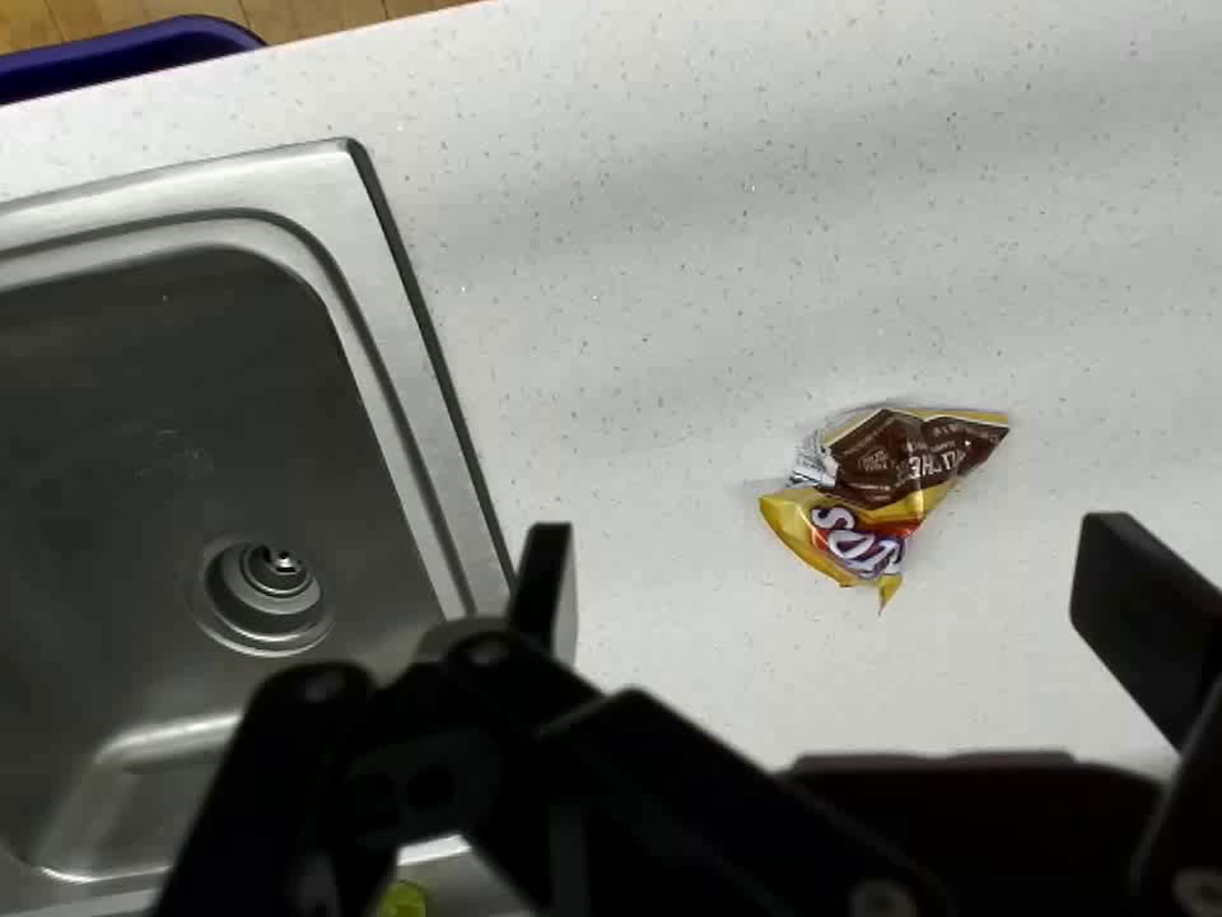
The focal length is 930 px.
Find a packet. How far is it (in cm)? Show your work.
Location: (881, 462)
Opposite edges: (813, 566), (924, 408)
Span in the image = √((924 − 813)² + (566 − 408)²) = 193 px
Physical span ≈ 10.3 cm
Depth = focal length × physical span ÷ span in the image = 930 × 10.3 ÷ 193 = 49.6 cm
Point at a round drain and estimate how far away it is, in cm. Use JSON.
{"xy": [270, 622], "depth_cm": 74.6}
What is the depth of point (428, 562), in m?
0.548
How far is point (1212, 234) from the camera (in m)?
0.473
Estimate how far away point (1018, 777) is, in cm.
9.2
